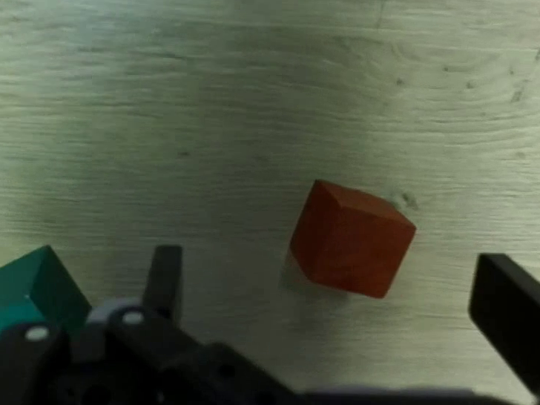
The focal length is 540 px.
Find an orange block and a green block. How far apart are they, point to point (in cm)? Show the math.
Orange block: pixel (354, 234), depth ≈ 24.6 cm
Green block: pixel (27, 292), depth ≈ 22.5 cm
Gap across the image ≈ 14.2 cm
Depth gap = 24.6 - 22.5 = 2.1 cm
Distance = sqrt(gap across the image^2 + depth gap^2) = sqrt(14.2^2 + 2.1^2) = 14.4 cm
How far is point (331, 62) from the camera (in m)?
0.26
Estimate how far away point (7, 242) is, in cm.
26.8
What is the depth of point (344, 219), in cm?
24.3
